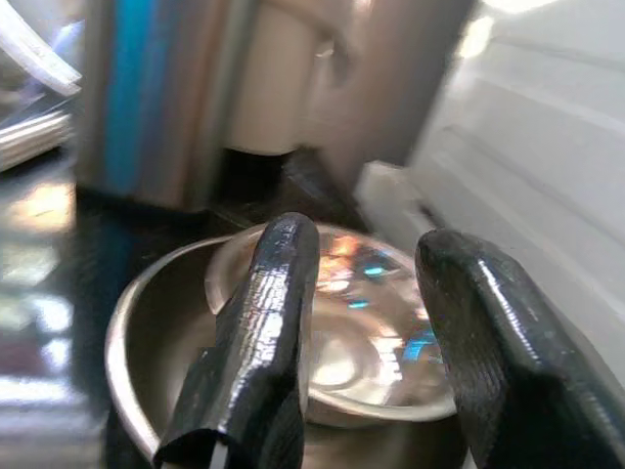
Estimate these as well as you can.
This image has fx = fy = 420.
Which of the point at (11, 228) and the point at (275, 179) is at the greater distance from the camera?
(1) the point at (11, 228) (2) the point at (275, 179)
(2) the point at (275, 179)

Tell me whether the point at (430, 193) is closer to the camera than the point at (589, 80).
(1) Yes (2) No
(2) No

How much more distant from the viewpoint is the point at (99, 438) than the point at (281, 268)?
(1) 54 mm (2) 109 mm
(2) 109 mm

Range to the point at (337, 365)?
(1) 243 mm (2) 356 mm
(1) 243 mm

